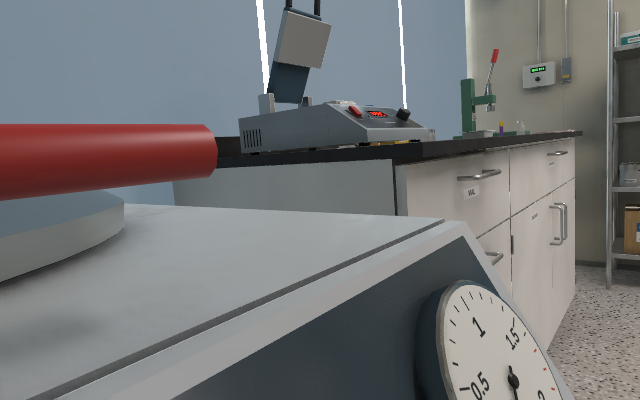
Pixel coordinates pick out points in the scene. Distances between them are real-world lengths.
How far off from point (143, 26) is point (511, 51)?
2.44m

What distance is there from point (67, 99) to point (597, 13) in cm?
277.3

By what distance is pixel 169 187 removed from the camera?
1.13 metres

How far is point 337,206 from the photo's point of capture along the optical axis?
2.253 feet

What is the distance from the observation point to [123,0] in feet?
3.35

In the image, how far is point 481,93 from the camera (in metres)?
2.85

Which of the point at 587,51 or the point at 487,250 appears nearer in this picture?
the point at 487,250

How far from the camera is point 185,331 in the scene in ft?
0.37

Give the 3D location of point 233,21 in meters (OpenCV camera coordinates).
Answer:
(-0.274, -0.565, 1.285)

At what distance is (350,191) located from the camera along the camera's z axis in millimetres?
665

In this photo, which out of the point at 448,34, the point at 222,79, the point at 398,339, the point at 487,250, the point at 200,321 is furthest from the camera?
the point at 448,34

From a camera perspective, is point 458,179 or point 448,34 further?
point 448,34

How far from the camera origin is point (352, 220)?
27.0cm

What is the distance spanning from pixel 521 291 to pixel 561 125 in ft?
6.17

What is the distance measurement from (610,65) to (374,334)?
246.6 centimetres

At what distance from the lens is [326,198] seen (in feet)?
2.30

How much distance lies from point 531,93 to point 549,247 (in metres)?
1.61

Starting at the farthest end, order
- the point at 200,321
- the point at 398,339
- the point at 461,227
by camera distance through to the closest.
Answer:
the point at 461,227
the point at 398,339
the point at 200,321

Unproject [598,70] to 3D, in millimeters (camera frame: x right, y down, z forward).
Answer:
(1654, -769, 2411)

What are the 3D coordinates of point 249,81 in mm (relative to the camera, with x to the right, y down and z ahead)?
(-233, -391, 1339)

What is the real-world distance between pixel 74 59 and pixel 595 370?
187.8 cm

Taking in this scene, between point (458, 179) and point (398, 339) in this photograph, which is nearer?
point (398, 339)

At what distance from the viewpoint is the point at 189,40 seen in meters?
1.17
